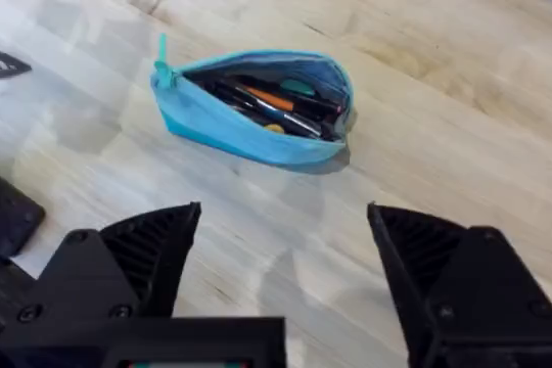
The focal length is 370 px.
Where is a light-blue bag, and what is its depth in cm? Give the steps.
Position in the image: (201, 119)
Edges: (154, 93), (348, 114)
Span in pixels = √((348 - 154)² + (114 - 93)²) = 195 px
Actual span ≈ 22.2 cm
Depth = focal length · actual span / span in pixels = 370 · 22.2 / 195 = 42.1 cm
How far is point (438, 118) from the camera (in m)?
0.440
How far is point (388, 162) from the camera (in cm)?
43.6
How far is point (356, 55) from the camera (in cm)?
46.9
